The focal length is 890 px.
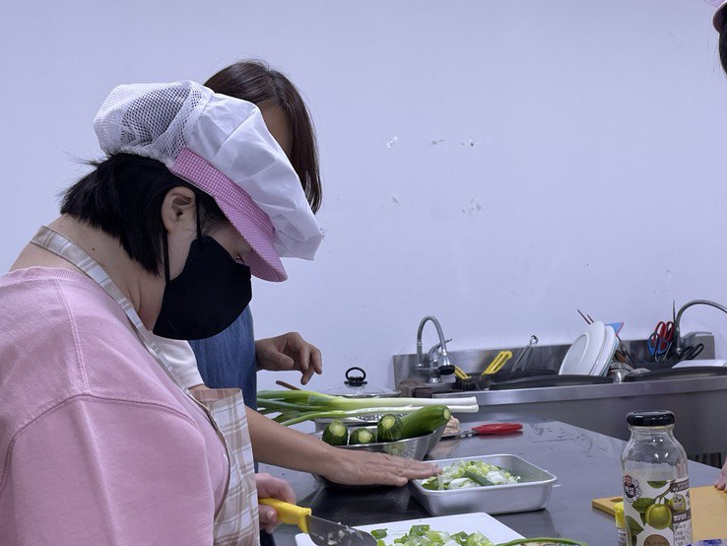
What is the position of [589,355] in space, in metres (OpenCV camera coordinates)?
(0.92, 0.34, 3.54)

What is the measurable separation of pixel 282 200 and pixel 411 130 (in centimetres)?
276

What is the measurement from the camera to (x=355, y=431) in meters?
1.89

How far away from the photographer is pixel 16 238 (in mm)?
3503

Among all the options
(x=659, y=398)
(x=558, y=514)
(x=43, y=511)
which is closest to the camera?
(x=43, y=511)

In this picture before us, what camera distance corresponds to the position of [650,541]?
90cm

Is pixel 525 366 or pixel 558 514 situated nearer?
pixel 558 514

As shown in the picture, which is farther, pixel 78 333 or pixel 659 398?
pixel 659 398

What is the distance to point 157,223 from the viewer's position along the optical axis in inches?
43.6

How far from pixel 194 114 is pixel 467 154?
112 inches

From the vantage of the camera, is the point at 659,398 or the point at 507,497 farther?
the point at 659,398

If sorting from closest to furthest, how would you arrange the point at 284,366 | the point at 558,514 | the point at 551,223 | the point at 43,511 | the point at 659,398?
1. the point at 43,511
2. the point at 558,514
3. the point at 284,366
4. the point at 659,398
5. the point at 551,223

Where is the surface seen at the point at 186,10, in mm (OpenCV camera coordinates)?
(-700, -1046, 3677)

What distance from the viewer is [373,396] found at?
2.46m

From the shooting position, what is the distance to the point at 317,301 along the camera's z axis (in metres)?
3.72

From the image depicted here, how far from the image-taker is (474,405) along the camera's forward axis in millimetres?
2476

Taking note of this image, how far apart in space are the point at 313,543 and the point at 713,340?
307 cm

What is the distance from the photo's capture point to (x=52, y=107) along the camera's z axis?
11.7 feet

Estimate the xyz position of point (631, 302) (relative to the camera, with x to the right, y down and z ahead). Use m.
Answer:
(1.21, 0.13, 3.93)

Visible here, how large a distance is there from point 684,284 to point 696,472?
2.49 meters

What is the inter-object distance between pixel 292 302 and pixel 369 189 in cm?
58

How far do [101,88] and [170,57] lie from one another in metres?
0.29

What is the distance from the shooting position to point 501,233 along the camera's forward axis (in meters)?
3.87
